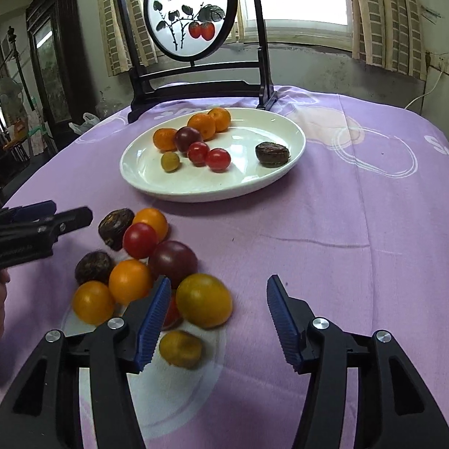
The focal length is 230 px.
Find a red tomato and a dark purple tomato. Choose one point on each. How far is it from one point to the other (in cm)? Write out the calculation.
Red tomato: at (140, 239), depth ≈ 16.9 cm
Dark purple tomato: at (173, 262), depth ≈ 15.9 cm
Gap in the image plane ≈ 3.3 cm
Depth gap = 16.9 - 15.9 = 1.0 cm
Total distance = √(gap in the image plane² + depth gap²) = √(3.3² + 1.0²) = 3.4 cm
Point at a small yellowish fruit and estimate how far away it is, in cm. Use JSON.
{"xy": [181, 348], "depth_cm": 12.5}
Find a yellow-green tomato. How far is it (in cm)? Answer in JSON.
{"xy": [204, 300], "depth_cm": 13.6}
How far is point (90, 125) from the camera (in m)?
1.042
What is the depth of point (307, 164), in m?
0.274
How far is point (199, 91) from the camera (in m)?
0.473
